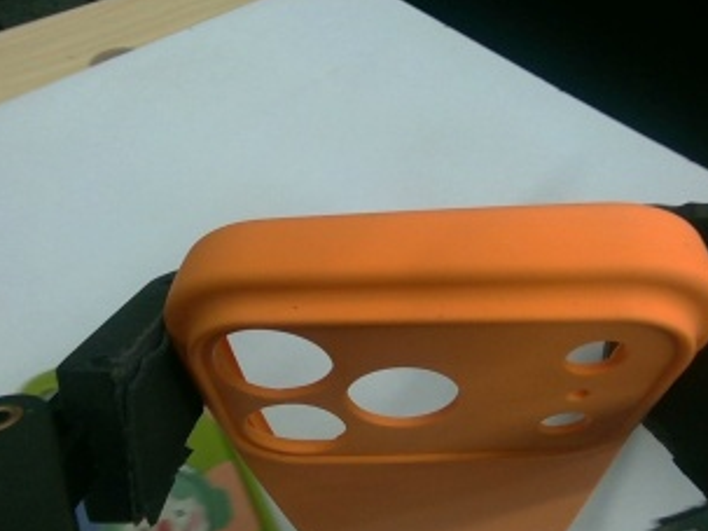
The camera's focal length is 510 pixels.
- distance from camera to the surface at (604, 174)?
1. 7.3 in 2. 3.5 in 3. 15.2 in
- 3
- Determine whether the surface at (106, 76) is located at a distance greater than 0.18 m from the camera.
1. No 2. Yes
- 2
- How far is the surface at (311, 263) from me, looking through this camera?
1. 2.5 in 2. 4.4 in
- 1
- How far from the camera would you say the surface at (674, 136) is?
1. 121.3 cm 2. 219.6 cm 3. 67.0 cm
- 3
